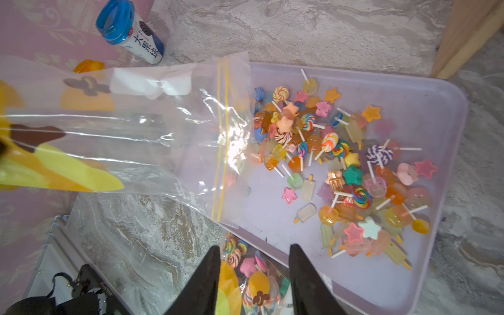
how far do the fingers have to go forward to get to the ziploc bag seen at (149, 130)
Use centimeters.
5.1 cm
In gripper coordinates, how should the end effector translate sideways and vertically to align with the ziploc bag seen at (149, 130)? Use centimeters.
7.1 cm to the left / 4.8 cm up
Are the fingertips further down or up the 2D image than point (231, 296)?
up
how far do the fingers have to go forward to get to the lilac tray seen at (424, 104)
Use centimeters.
16.2 cm
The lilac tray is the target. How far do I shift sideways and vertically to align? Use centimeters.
21.3 cm to the right / 4.2 cm up
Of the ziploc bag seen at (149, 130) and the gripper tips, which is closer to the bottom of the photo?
the gripper tips
